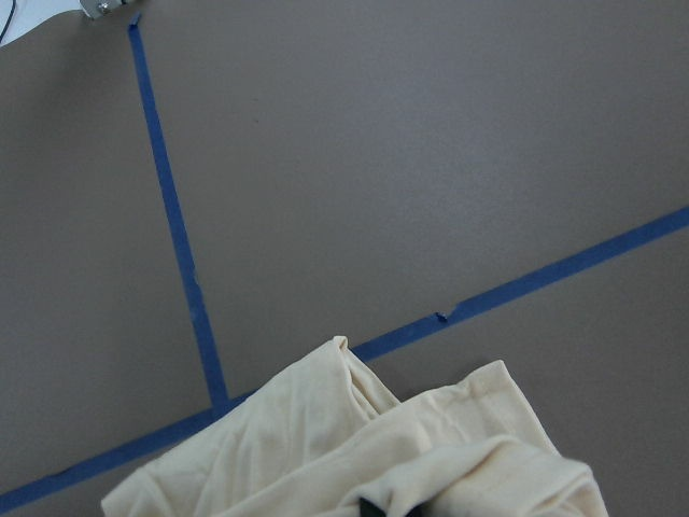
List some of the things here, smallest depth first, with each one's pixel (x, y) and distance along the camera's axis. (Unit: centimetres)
- blue tape: [540, 278], 25.7 cm
- blue tape: [171, 434], 25.8 cm
- blue tape: [200, 321], 28.4 cm

